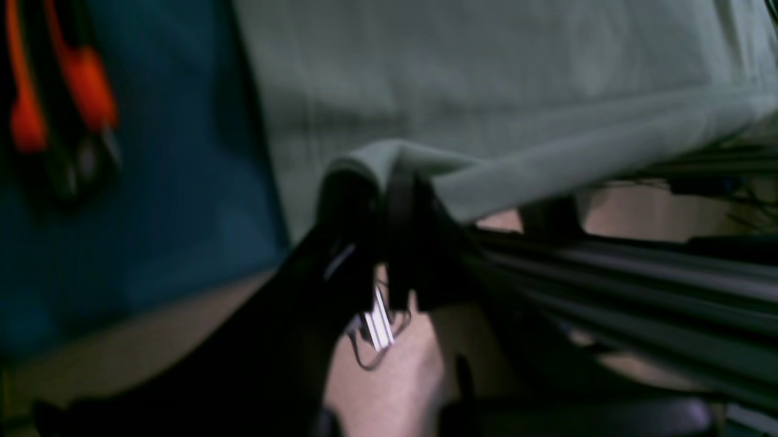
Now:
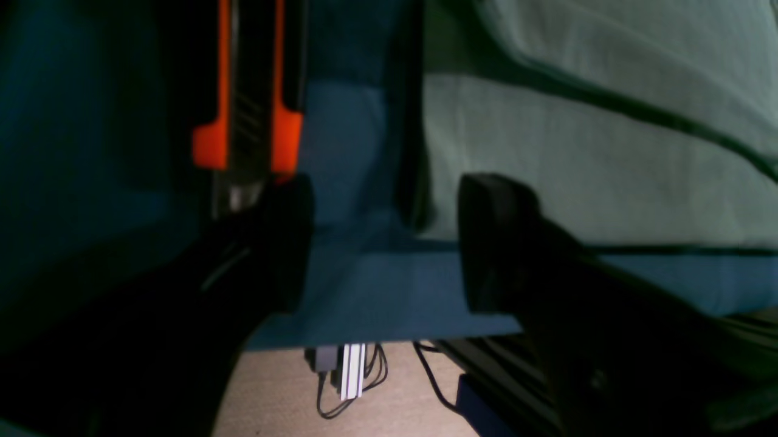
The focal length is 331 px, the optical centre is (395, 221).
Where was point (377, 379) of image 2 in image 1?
[403, 321]
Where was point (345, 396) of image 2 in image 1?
[379, 345]
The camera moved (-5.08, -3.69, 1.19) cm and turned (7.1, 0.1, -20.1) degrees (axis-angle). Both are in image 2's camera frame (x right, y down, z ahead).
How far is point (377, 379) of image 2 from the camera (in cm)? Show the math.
Match in image 1: (403, 321)
Lens distortion: small
Corrected for the turn = (403, 321) rotated by (-7.1, -0.1, 20.1) degrees = (359, 363)
Shift in x = 359 - 377 = -18 px
Pixels from centre = 359 - 395 = -36 px
Depth = (focal length × move right - pixels from centre × move ahead) / shift = (331 × (-5.08) - (-36) × 1.19) / (-18) = (-1681.48 - (-42.84)) / (-18) = -1638.64 / (-18) = 91.0 cm
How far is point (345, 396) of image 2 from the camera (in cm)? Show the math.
Match in image 1: (379, 345)
Lens distortion: small
Corrected for the turn = (379, 345) rotated by (-7.1, -0.1, 20.1) degrees = (326, 379)
Shift in x = 326 - 345 = -19 px
Pixels from centre = 326 - 395 = -69 px
Depth = (focal length × move right - pixels from centre × move ahead) / shift = (331 × (-5.08) - (-69) × 1.19) / (-19) = (-1681.48 - (-82.11)) / (-19) = -1599.37 / (-19) = 84.2 cm
